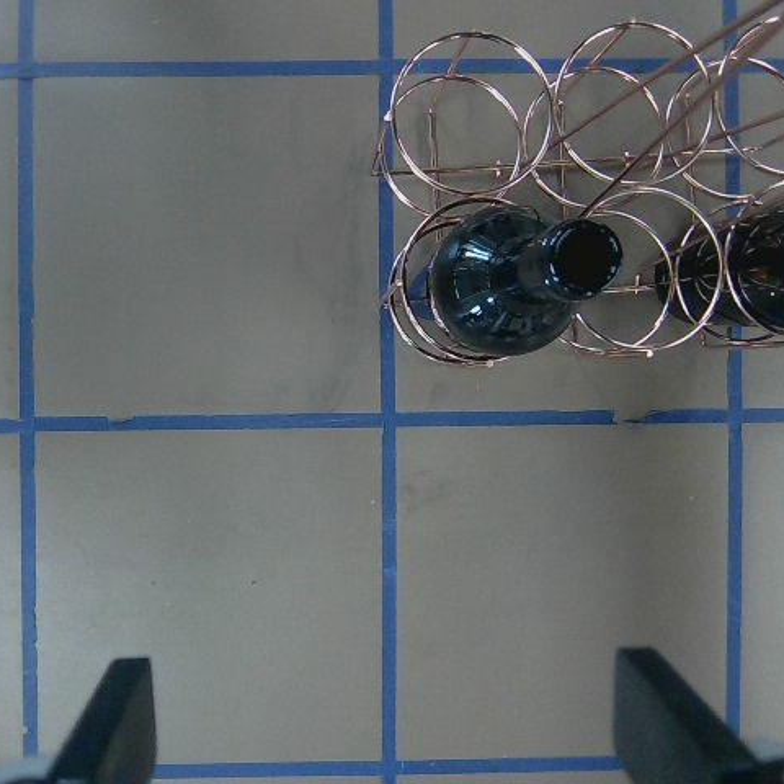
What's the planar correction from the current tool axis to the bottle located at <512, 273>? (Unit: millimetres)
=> Right: 66 mm; up: 93 mm.
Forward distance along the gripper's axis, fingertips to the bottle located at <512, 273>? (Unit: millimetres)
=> 163 mm.
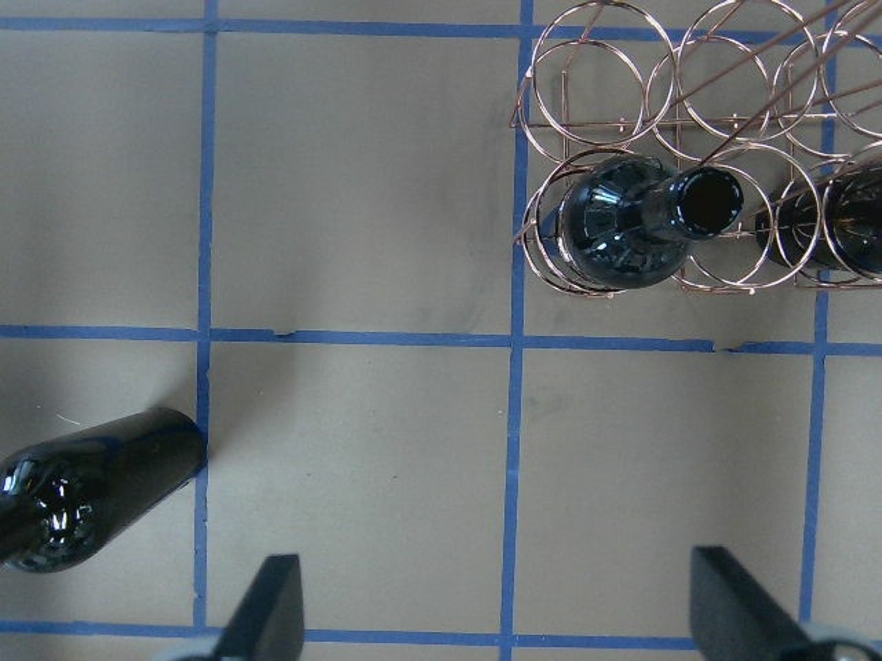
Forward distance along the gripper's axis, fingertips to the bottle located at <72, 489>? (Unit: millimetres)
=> 180 mm.
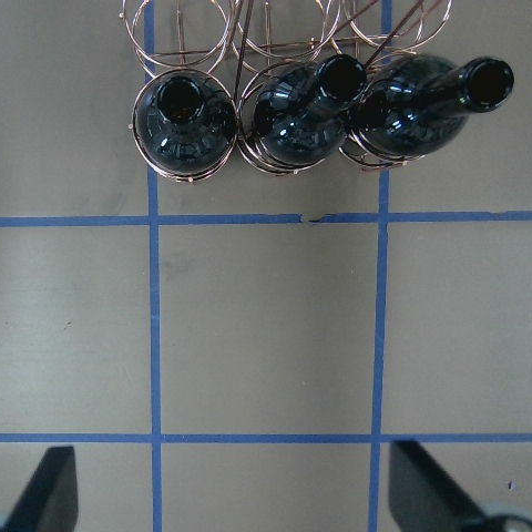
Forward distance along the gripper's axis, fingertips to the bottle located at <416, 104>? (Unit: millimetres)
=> 199 mm.
